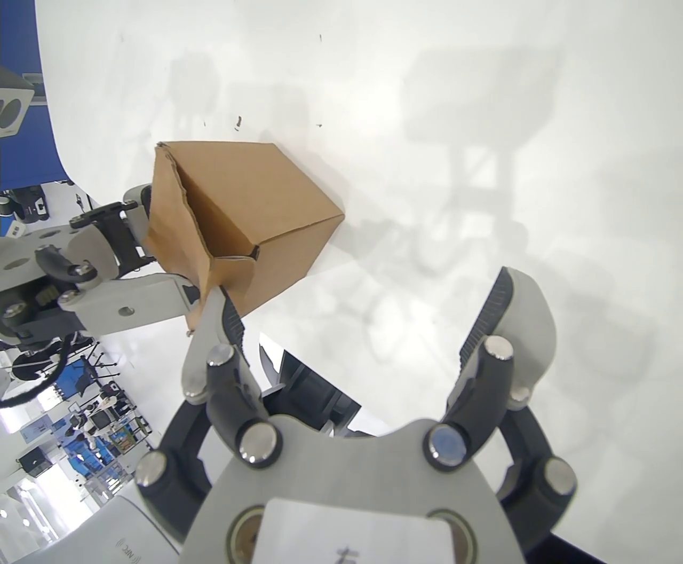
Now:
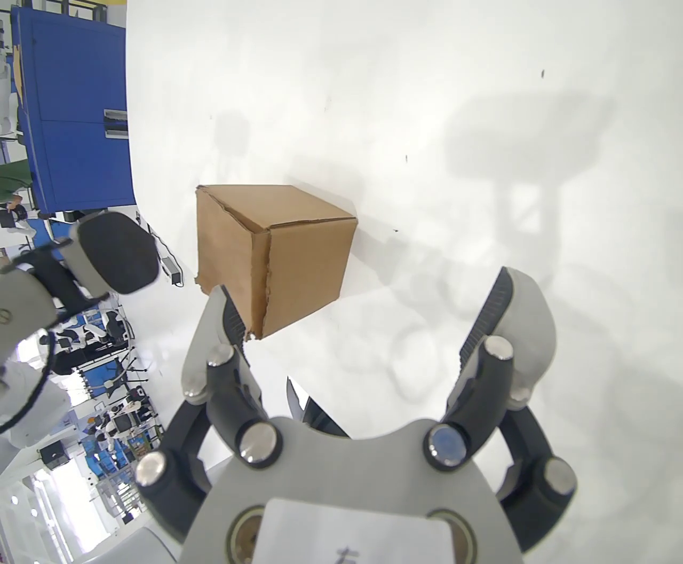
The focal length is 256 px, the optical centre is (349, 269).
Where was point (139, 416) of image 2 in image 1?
[117, 411]
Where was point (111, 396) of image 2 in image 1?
[84, 394]
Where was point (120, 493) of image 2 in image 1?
[111, 489]
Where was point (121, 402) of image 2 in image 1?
[96, 400]
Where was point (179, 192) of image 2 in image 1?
[101, 138]
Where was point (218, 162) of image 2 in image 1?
[135, 91]
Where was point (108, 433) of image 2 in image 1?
[87, 433]
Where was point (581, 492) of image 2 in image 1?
hidden
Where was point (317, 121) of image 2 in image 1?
[229, 17]
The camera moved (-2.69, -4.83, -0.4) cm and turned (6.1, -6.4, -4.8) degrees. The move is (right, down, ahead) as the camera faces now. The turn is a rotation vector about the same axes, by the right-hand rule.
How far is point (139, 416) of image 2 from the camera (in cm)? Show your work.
In image 1: (117, 411)
Lens distortion: too large to triangulate
Estimated depth ≈ 384.0 cm
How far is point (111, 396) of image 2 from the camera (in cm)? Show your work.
In image 1: (84, 394)
Lens distortion: too large to triangulate
Estimated depth ≈ 367.4 cm
